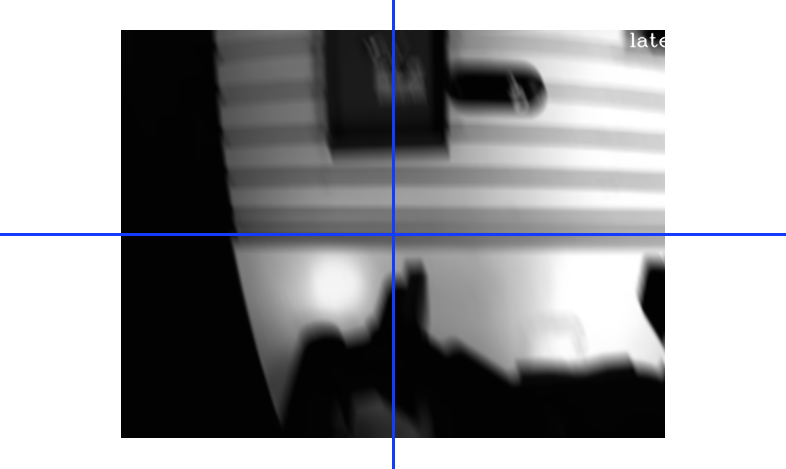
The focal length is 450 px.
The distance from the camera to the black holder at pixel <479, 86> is 45 cm.
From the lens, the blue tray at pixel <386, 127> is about 47 cm away.
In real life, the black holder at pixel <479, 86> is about 10 cm long.
